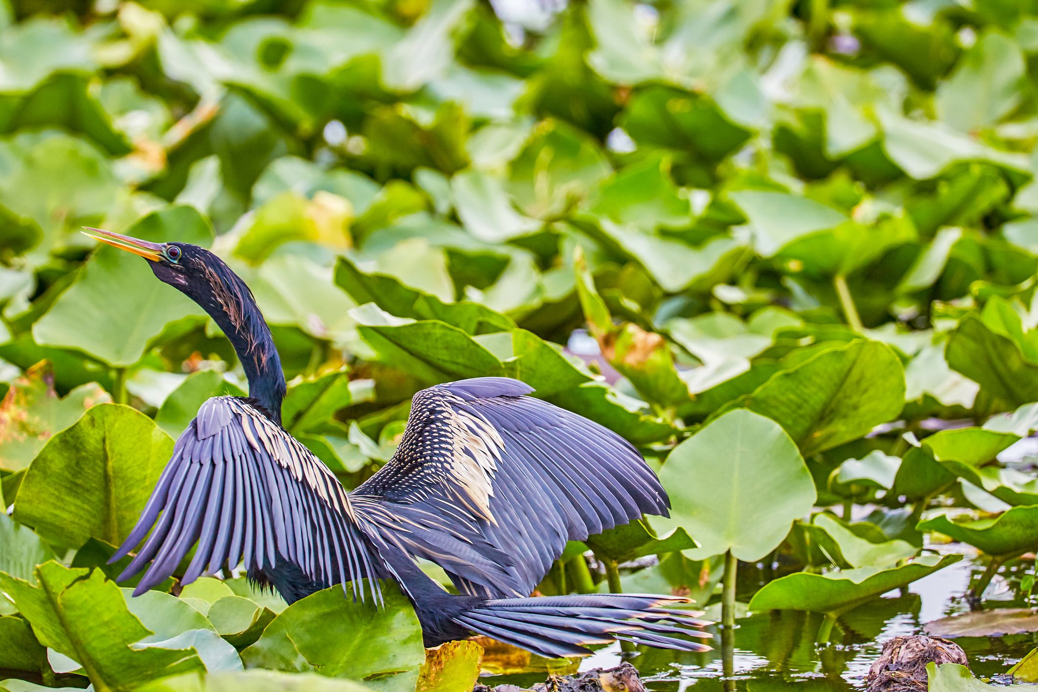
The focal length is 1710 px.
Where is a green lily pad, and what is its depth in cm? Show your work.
Pixel: (843, 586)
Endpoints: (749, 605), (961, 557)
Apparent size = sqrt((961 - 749)**2 + (605 - 557)**2) = 217 px
True size ~ 22.0 cm
Depth = focal length * true size / apparent size = 1710 * 22.0 / 217 = 173.4 cm
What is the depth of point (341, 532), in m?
1.56
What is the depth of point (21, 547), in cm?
169.7
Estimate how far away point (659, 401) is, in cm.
207.1
